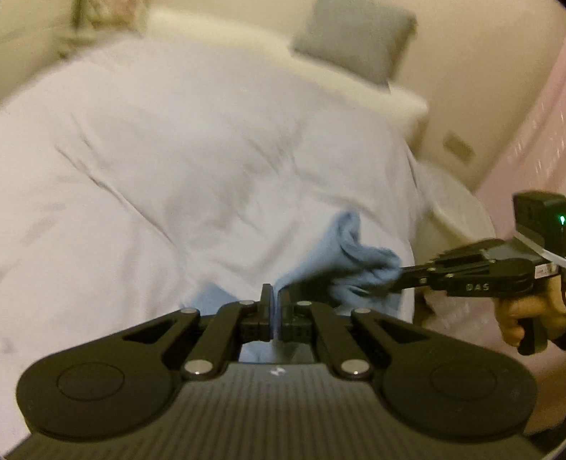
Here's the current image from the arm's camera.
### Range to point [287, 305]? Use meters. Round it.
About 0.12 m from the camera.

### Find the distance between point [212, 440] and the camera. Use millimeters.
The depth is 38 mm.

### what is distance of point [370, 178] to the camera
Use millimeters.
Approximately 611 mm.

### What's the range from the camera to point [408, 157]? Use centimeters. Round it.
73 cm, roughly.

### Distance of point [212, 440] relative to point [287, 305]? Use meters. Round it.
About 0.08 m.

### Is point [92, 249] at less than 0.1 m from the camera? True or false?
False

